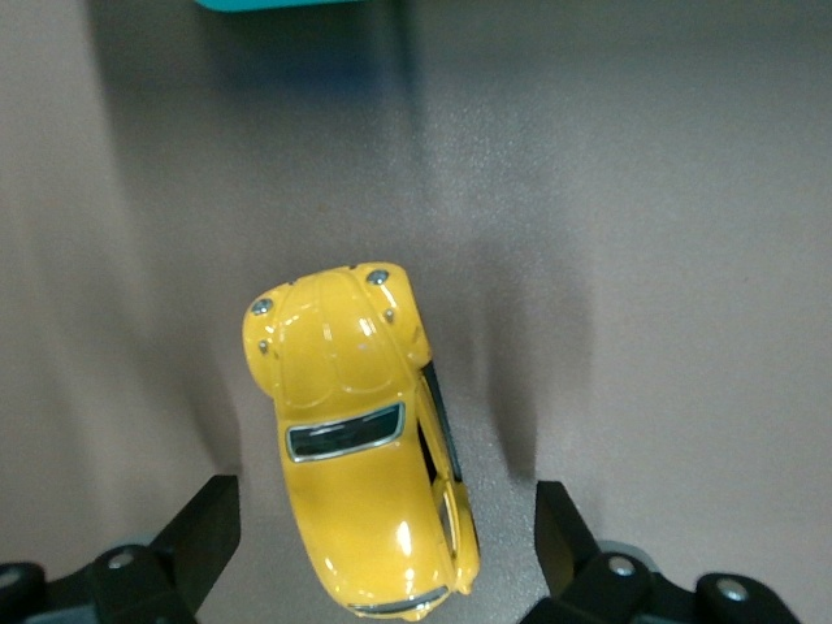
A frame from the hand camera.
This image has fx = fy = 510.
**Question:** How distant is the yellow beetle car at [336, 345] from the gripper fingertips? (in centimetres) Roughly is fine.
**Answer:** 7

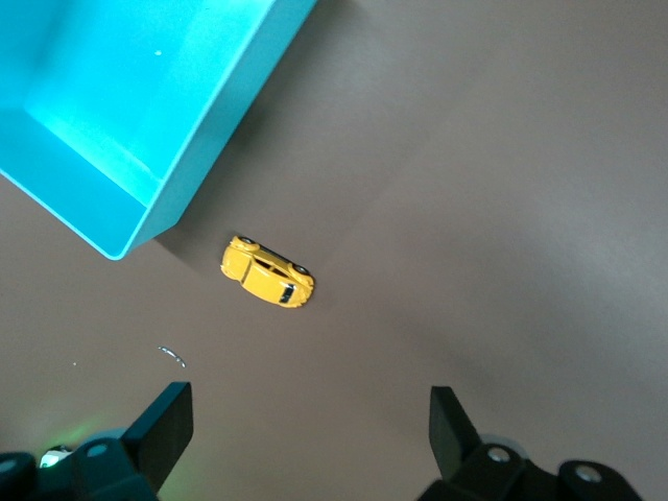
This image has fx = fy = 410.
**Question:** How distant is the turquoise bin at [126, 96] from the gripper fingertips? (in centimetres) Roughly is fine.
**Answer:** 42

